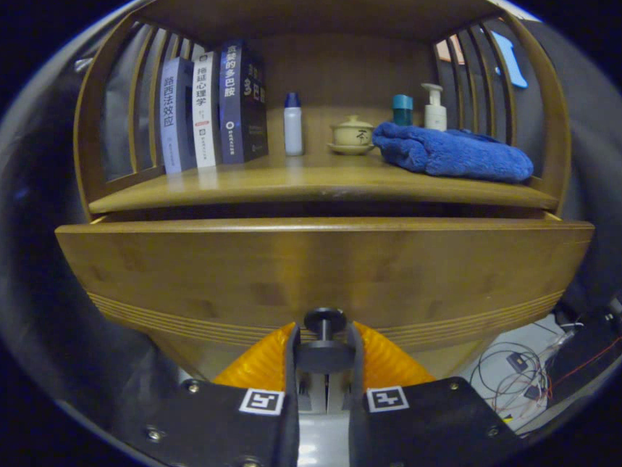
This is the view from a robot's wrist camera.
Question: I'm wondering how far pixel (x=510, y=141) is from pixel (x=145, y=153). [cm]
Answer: Around 53.4 cm

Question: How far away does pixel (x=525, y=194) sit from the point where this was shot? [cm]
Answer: Around 16.8 cm

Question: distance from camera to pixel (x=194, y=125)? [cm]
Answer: Around 31.1 cm

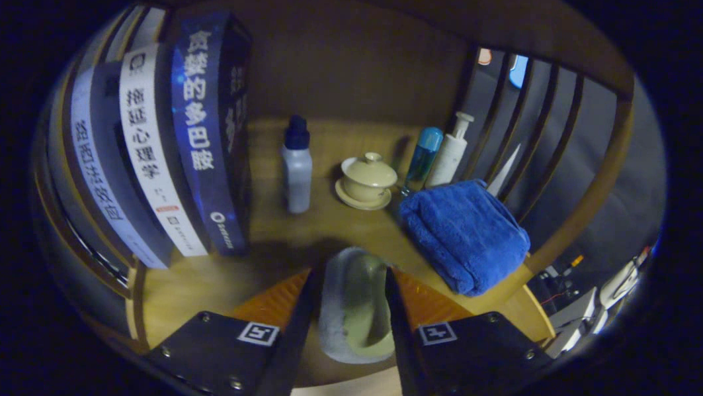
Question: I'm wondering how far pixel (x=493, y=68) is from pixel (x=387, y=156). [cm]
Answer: Around 29.9 cm

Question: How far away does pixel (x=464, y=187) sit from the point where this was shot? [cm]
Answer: Around 31.6 cm

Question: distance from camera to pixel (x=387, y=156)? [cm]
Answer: Around 40.0 cm

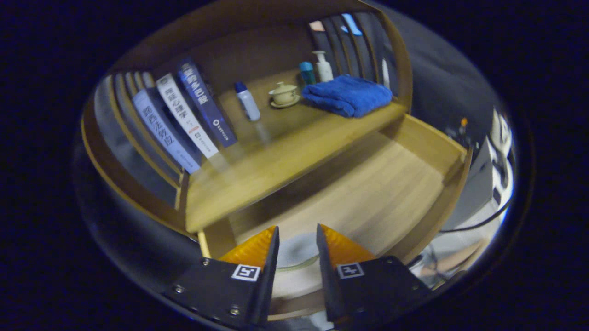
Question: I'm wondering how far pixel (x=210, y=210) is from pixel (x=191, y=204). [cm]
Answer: Around 5.5 cm

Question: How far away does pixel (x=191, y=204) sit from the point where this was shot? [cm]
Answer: Around 20.7 cm

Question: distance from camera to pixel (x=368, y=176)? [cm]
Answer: Around 31.4 cm

